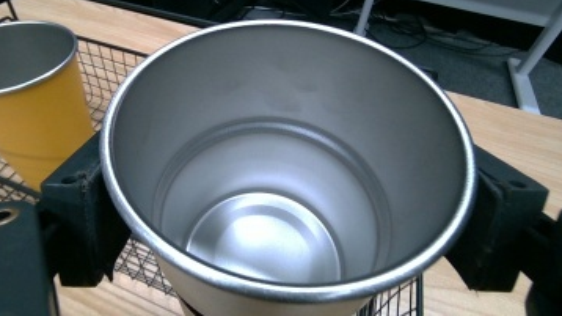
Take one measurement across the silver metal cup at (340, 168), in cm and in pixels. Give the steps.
Physical span ≈ 7.1 cm
Edge pixels: (102, 168), (474, 168)
Span in the image = 474 - 102 = 372 px
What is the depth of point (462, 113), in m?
0.365
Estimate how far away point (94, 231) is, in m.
0.069
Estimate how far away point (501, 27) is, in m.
1.754
